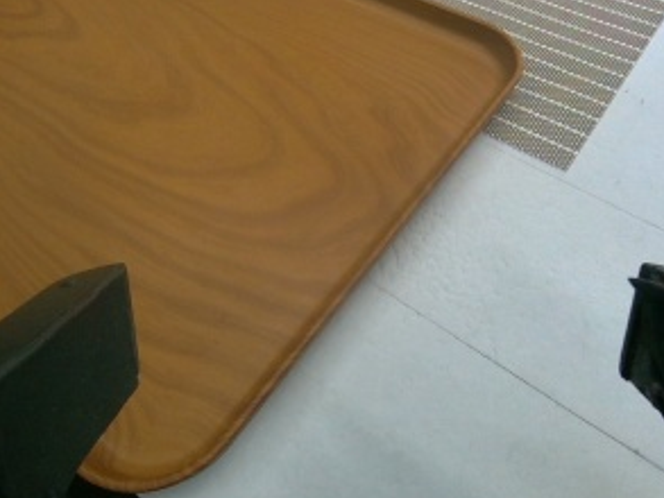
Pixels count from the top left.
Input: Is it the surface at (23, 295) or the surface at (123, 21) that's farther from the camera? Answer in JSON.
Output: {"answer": "surface at (123, 21)"}
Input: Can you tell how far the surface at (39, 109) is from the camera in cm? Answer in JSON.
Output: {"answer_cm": 24.7}
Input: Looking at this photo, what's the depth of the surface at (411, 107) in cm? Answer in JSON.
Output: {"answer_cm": 23.8}
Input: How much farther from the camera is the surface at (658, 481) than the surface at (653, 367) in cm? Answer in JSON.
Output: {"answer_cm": 7.0}
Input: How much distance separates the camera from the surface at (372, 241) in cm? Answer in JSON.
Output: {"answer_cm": 20.0}
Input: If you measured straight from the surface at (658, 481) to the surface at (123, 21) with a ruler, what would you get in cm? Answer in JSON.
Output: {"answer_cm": 32.9}
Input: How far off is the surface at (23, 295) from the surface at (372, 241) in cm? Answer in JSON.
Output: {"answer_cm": 14.0}
